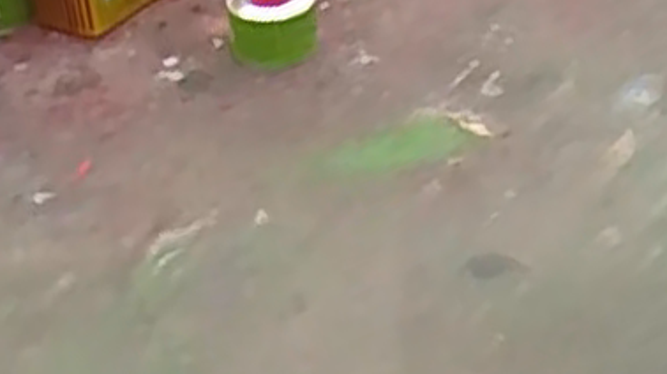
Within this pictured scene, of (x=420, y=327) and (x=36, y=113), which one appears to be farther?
(x=36, y=113)

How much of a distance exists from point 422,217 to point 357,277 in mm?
102

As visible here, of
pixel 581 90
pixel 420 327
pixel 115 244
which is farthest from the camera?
pixel 581 90

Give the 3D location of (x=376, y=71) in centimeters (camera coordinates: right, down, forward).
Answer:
(4.7, -12.7, 129.0)

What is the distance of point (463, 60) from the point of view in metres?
1.291

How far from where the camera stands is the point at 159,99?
125.5 cm

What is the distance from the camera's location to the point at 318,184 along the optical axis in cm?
111.1

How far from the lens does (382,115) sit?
124.1 centimetres

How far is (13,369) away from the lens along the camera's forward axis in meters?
0.930

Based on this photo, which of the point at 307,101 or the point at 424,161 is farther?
the point at 307,101

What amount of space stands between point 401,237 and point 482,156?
159 mm

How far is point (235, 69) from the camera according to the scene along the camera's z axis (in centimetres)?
128.8

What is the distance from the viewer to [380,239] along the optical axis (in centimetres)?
104.2

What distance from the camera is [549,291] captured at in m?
0.984

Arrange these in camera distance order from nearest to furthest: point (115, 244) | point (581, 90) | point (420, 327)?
1. point (420, 327)
2. point (115, 244)
3. point (581, 90)

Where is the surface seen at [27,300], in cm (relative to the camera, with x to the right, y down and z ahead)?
(-26.5, 9.9, 100.7)

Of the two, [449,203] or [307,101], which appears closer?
[449,203]

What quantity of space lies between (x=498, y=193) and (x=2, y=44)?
61.8 centimetres

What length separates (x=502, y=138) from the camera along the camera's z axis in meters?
1.181

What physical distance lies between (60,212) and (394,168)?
1.064 feet

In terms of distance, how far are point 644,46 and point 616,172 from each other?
8.53 inches

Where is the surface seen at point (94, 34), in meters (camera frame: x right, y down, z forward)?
(-0.276, -0.176, 1.346)

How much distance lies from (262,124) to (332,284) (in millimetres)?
273
